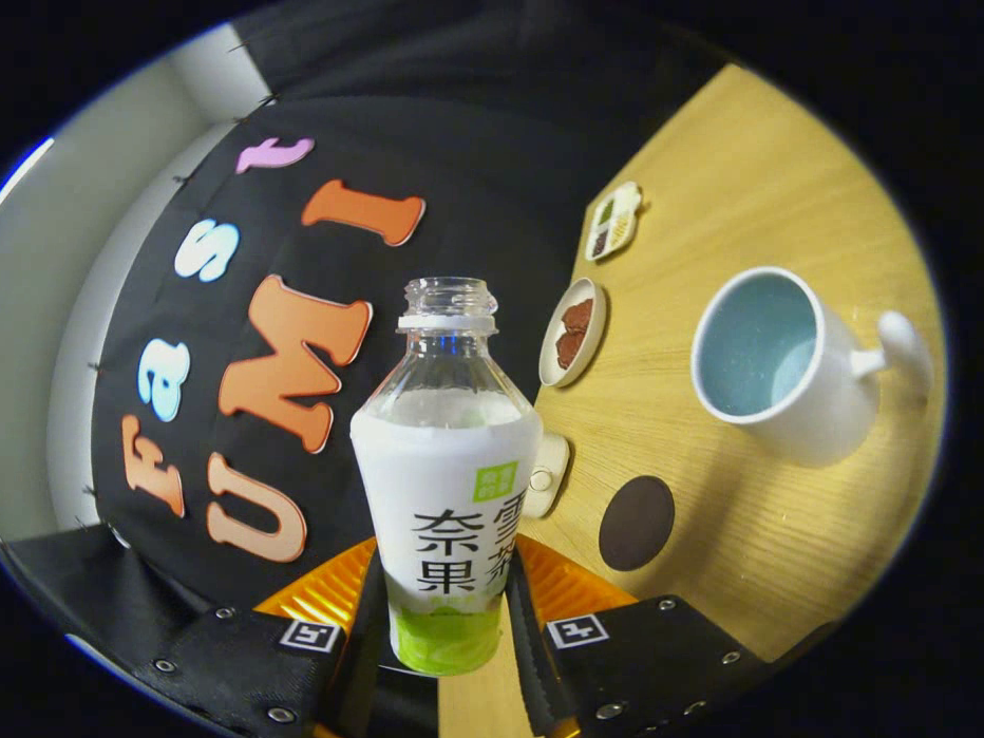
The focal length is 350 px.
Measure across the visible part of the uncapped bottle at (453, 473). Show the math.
Real size ~ 4.9 cm
Endpoints: (366, 491), (536, 458)
Size in the image = sqrt((536 - 366)**2 + (491 - 458)**2) = 173 px
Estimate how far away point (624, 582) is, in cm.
19.4
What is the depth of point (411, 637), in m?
0.109
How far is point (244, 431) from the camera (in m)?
0.678
